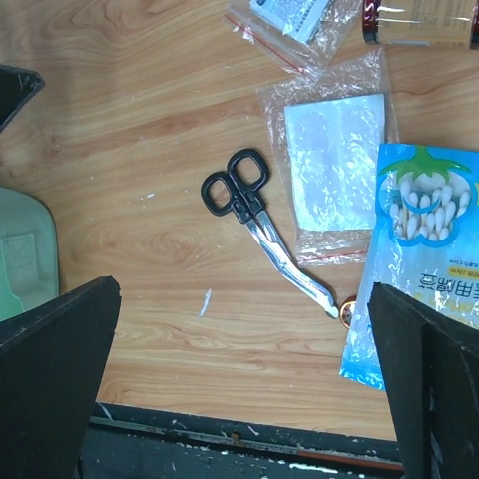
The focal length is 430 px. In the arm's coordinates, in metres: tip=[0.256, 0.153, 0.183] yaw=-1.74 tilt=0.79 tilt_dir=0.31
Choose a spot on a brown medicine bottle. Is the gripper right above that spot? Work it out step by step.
Brown medicine bottle: pixel (461, 24)
Where the gripper would land: (354, 219)
Offset right in the image: about 0.060 m
Offset up in the image: about 0.110 m
Image right, in the arm's axes = (cos(yaw), sin(yaw)) = (cos(-1.74), sin(-1.74)) = (-0.168, -0.986)
Image up, in the arm's axes = (-sin(yaw), cos(yaw)) = (0.986, -0.168)
Move = offset right * image right + offset up * image up = 0.060 * (-0.168, -0.986) + 0.110 * (0.986, -0.168) = (0.098, -0.078) m
New position = tip + move = (0.256, 0.153) + (0.098, -0.078) = (0.354, 0.075) m
Length of the move = sqrt(0.098^2 + (-0.078)^2) = 0.125 m
Lined up (within 0.02 m)? 0.125 >= 0.02, so no
